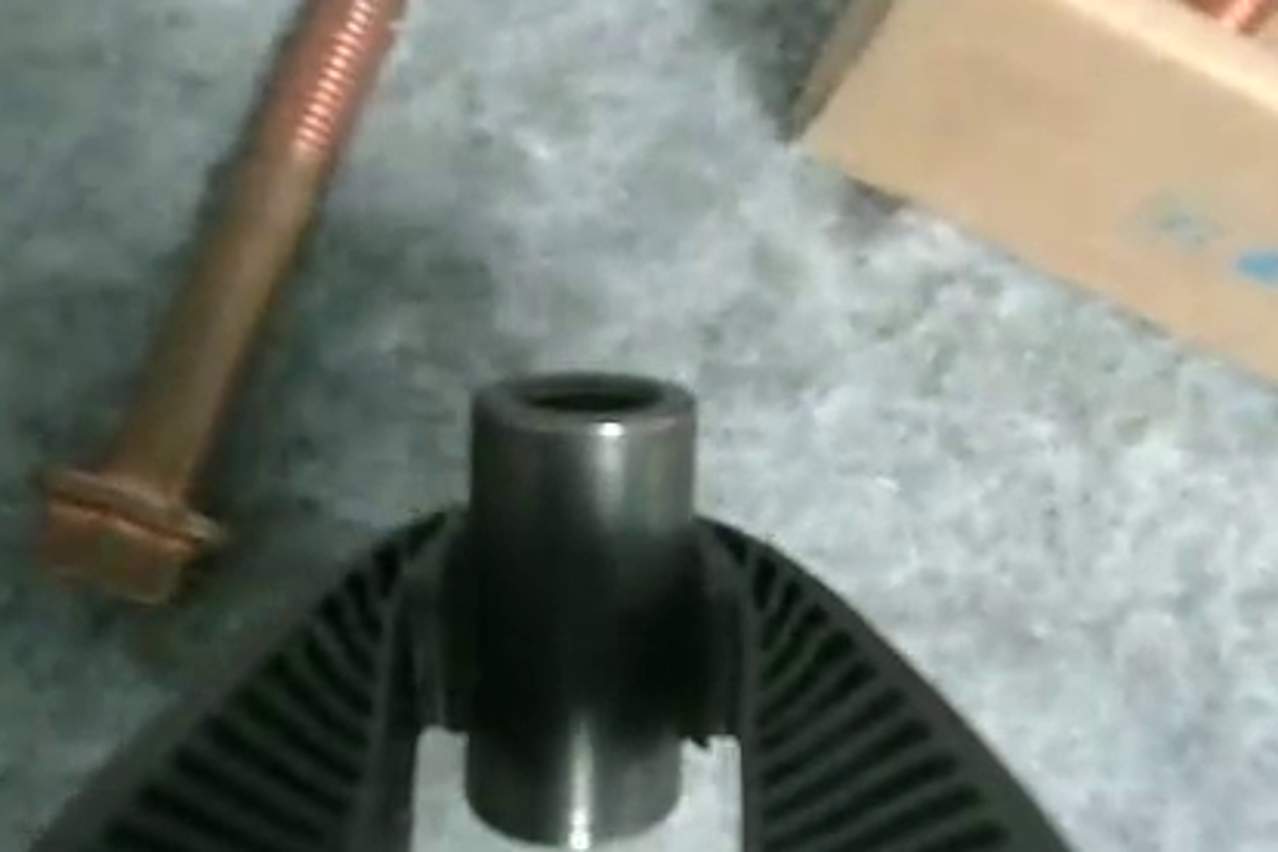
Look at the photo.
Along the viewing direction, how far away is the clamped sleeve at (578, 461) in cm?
10.8
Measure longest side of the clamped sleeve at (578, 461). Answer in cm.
3.8
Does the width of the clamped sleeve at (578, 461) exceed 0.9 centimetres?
yes
